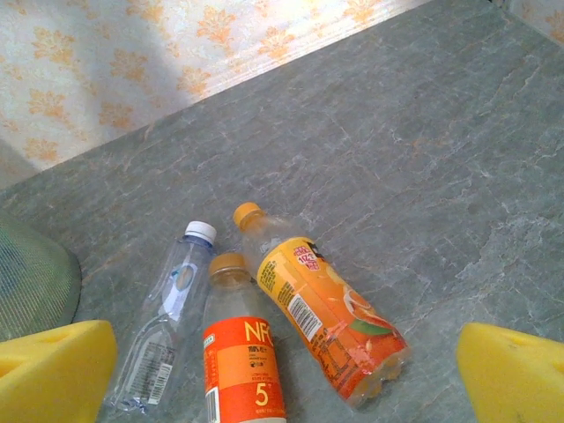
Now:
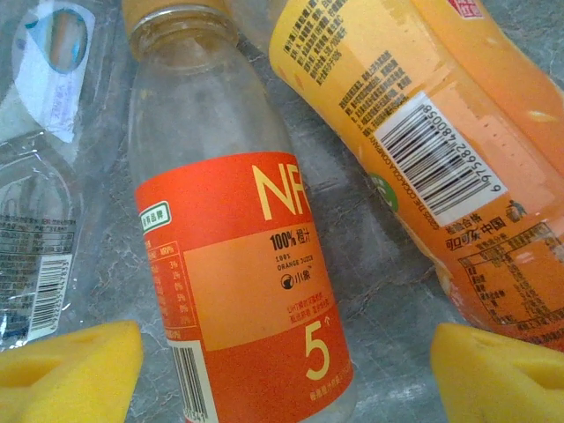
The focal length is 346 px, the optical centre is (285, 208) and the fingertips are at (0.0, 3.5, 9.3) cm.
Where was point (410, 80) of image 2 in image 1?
[294, 290]
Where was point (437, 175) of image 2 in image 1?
[304, 321]
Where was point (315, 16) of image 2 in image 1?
[267, 270]
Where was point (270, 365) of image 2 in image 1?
[241, 395]
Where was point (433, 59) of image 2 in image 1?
[300, 283]
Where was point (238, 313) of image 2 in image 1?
[232, 374]
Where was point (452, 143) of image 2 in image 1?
[307, 309]
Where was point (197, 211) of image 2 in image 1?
[223, 336]
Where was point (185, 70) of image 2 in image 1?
[229, 288]
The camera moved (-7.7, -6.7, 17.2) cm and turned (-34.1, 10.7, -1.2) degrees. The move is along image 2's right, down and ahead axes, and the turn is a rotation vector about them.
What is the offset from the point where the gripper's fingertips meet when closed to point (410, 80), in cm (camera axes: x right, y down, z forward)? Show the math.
Same point in image 1: (294, 290)
Lens distortion: small
With the camera's turn undone = (294, 290) rotated by (34.1, -10.7, 1.2) degrees = (226, 75)
Parallax in x = 226 - 410 = -184 px
Pixels from centre = 226 - 285 = -59 px
Depth = (focal length * move right - pixels from centre * move ahead) / parallax = (346 * (-7.7) - (-59) * 17.2) / (-184) = (-2664.2 - (-1014.8)) / (-184) = -1649.4 / (-184) = 9.0 cm
Right of the camera = (x - centre x) * depth / focal length = (410 - 285) * 9.0 / 346 = 3.3 cm
Down from the camera = (y - centre y) * depth / focal length = (80 - 208) * 9.0 / 346 = -3.3 cm
From the fingertips = (right, down, depth) - fingertips = (3.3, -3.3, 9.0) - (0.0, 3.5, 9.3) = (3.3, -6.8, -0.3) cm
Would the fingertips close on that exact spot? no
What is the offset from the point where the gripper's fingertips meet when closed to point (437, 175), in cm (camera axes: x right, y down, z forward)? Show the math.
Same point in image 1: (304, 321)
Lens distortion: small
With the camera's turn undone = (304, 321) rotated by (34.1, -10.7, 1.2) degrees = (237, 108)
Parallax in x = 237 - 437 = -200 px
Pixels from centre = 237 - 285 = -48 px
Depth = (focal length * move right - pixels from centre * move ahead) / parallax = (346 * (-7.7) - (-48) * 17.2) / (-200) = (-2664.2 - (-825.6)) / (-200) = -1838.6 / (-200) = 9.2 cm
Right of the camera = (x - centre x) * depth / focal length = (437 - 285) * 9.2 / 346 = 4.0 cm
Down from the camera = (y - centre y) * depth / focal length = (175 - 208) * 9.2 / 346 = -0.9 cm
From the fingertips = (right, down, depth) - fingertips = (4.0, -0.9, 9.2) - (0.0, 3.5, 9.3) = (4.0, -4.4, -0.1) cm
Would the fingertips close on that exact spot? no
